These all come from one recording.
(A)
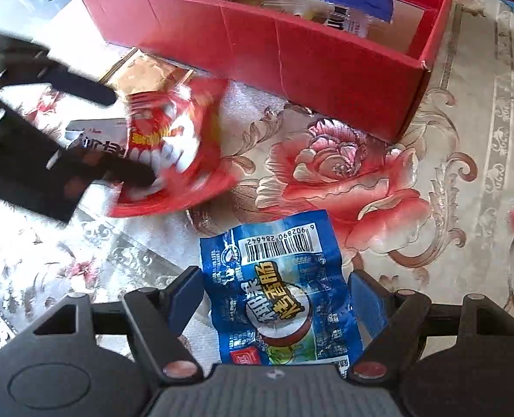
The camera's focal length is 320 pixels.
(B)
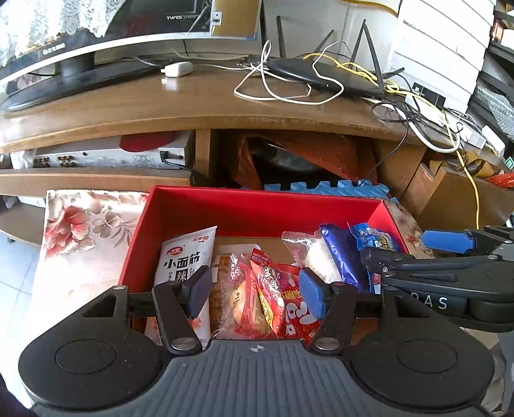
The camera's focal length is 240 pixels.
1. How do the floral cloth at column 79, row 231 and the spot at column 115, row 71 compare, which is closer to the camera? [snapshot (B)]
floral cloth at column 79, row 231
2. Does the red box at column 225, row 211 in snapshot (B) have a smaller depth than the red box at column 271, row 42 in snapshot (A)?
no
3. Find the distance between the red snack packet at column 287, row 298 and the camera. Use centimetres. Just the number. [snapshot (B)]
19.8
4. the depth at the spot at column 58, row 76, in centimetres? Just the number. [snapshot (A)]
16.1
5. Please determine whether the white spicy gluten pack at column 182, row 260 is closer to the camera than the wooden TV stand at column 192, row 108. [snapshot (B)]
yes
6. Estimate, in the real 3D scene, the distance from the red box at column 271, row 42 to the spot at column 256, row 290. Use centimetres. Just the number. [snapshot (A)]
13.0
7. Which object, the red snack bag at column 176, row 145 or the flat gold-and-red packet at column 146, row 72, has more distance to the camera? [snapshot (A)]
flat gold-and-red packet
